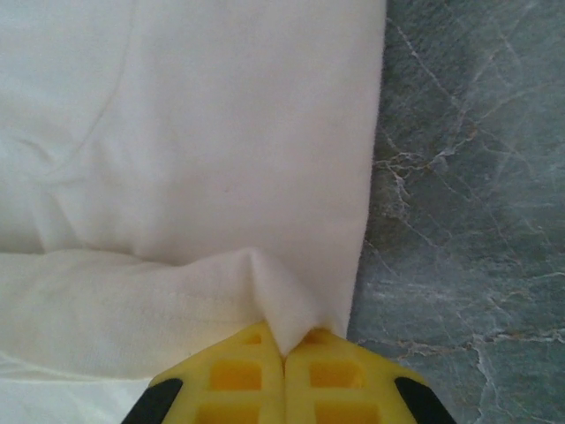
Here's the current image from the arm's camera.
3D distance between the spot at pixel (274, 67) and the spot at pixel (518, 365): 11 centimetres.
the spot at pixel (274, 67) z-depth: 9 centimetres.
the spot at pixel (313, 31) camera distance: 8 centimetres.
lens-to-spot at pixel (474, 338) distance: 10 centimetres.
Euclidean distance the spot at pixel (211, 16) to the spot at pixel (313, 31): 3 centimetres.
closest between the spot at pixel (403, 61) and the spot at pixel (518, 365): The spot at pixel (403, 61).
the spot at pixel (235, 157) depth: 10 centimetres.
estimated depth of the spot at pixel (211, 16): 9 centimetres.
